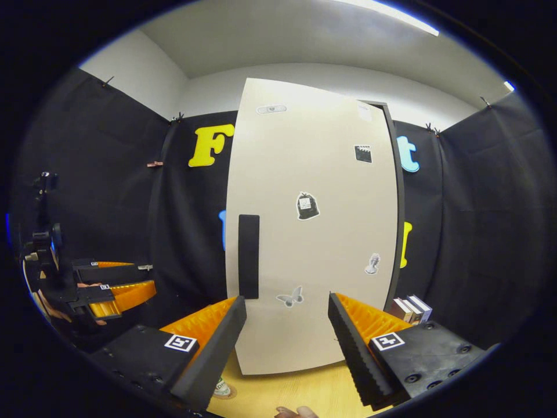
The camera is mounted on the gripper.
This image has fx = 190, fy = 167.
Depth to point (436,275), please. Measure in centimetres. About 76.0 centimetres.
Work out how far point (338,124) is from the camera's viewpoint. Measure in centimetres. About 35.8 centimetres.
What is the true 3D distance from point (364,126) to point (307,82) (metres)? Straight line: 1.162 metres.
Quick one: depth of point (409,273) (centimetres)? 83.0 centimetres or so.
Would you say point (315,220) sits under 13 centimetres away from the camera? nope
